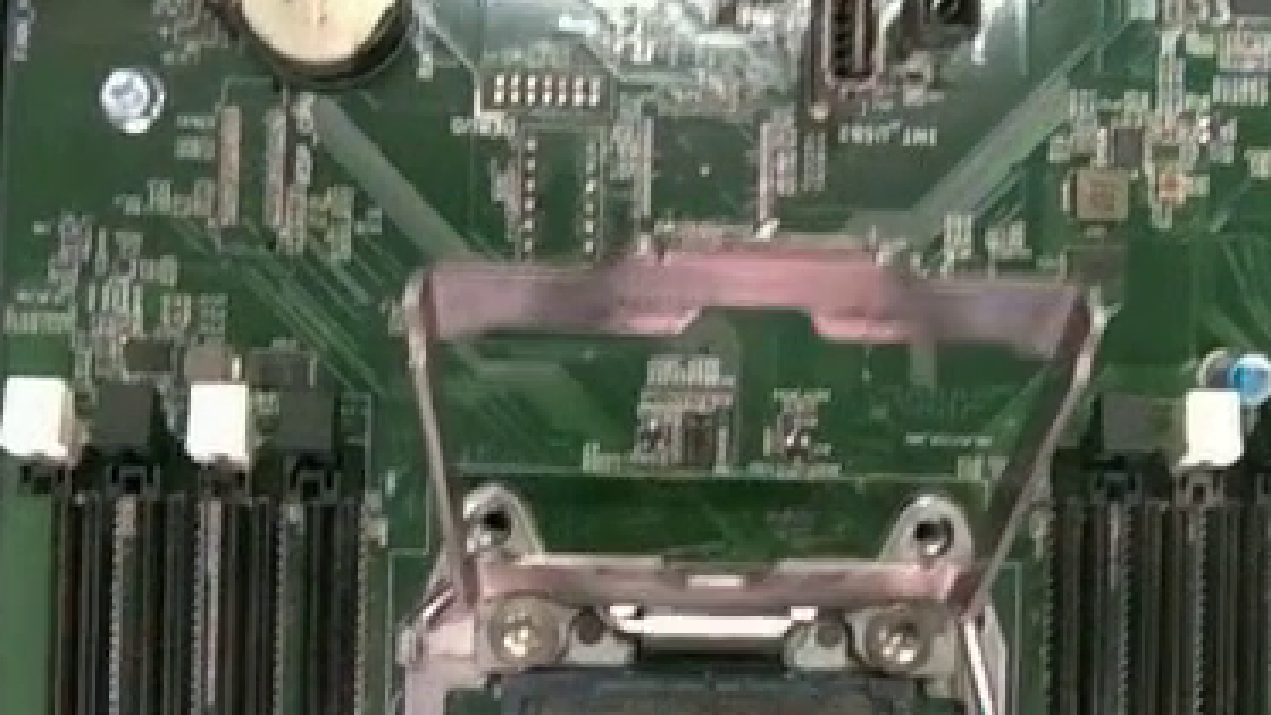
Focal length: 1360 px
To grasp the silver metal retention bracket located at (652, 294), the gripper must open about 4.7 cm.
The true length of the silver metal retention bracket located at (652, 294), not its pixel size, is 8.2 cm.
